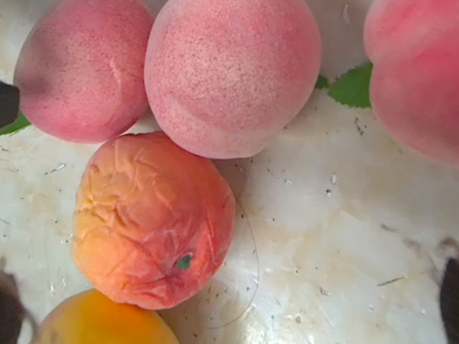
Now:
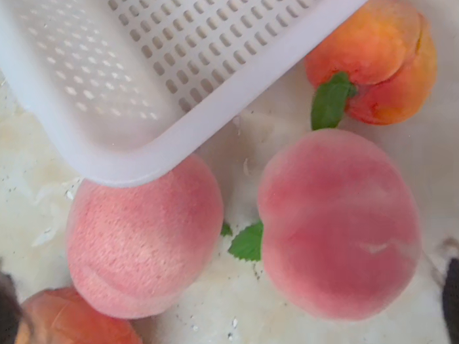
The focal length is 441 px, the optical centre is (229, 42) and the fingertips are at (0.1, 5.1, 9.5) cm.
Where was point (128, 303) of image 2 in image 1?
[214, 137]
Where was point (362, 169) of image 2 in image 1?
out of view
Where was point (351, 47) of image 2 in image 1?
out of view
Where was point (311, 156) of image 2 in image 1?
out of view
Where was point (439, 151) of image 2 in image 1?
out of view
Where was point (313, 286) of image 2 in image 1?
[446, 116]
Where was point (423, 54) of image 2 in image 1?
out of view
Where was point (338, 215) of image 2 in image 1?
out of view
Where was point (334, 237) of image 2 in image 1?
out of view
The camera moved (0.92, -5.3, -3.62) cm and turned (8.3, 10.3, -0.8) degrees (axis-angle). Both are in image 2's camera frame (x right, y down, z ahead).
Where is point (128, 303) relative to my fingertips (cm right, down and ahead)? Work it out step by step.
Match in image 1: (214, 137)
Lens distortion: small, but non-square pixels can throw off triangulation
Estimated depth ≈ 20.9 cm
Right of the camera ≈ -4.8 cm
Down from the camera ≈ 11.6 cm
Offset = (right, down, depth) - fingertips = (-4.8, 11.6, 20.9) - (0.1, 5.1, 9.5) = (-4.9, 6.5, 11.4) cm
Is that point where the fingertips would close? no
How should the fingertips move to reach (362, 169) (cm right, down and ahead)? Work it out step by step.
Match in image 1: out of view, so can't triangulate
Estimated depth ≈ 20.6 cm
Right of the camera ≈ 6.2 cm
Down from the camera ≈ 5.5 cm
Offset = (right, down, depth) - fingertips = (6.2, 5.5, 20.6) - (0.1, 5.1, 9.5) = (6.1, 0.4, 11.1) cm
Is that point where the fingertips would close? no
